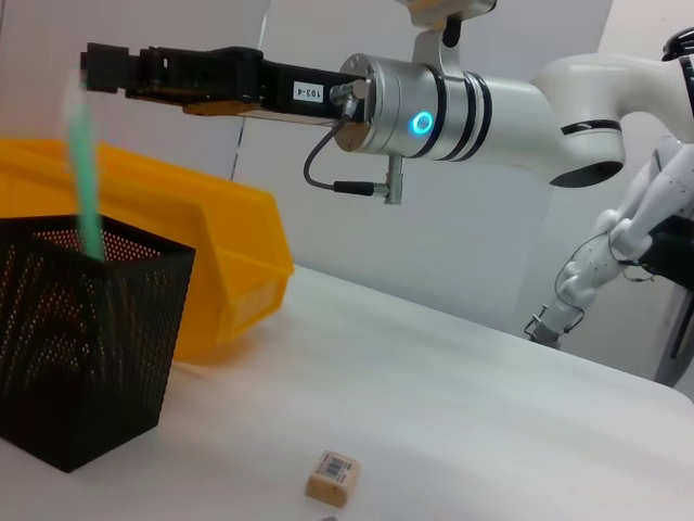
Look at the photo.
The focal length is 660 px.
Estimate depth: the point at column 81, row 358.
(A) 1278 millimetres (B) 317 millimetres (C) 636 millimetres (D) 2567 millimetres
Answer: B
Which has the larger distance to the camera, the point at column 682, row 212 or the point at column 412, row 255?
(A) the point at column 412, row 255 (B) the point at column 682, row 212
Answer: B
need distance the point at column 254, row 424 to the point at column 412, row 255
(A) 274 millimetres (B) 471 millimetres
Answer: B
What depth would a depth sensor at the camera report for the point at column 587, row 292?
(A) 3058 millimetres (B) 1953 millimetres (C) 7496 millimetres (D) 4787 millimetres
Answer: B
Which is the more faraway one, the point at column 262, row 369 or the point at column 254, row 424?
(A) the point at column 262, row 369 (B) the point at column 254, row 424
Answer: A
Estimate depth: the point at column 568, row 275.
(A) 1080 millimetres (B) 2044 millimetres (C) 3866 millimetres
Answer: B
